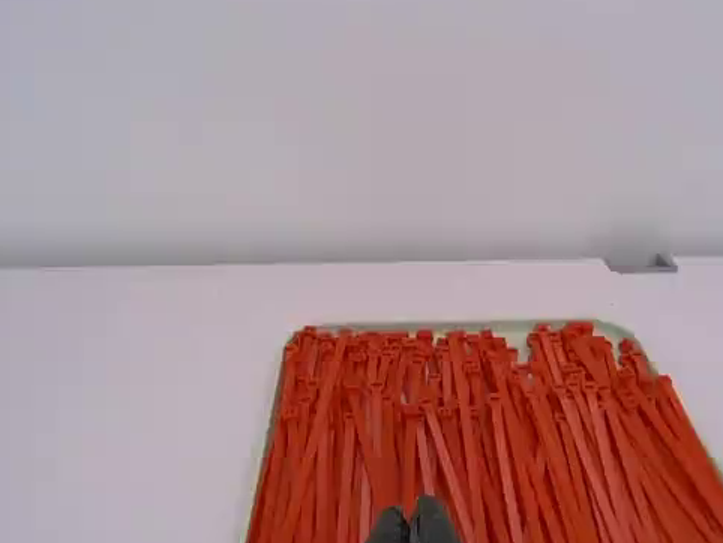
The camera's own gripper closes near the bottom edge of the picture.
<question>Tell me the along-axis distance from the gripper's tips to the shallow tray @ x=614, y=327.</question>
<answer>Around 335 millimeters</answer>
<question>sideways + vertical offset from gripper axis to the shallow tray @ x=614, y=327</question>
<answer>160 millimeters right and 133 millimeters down</answer>
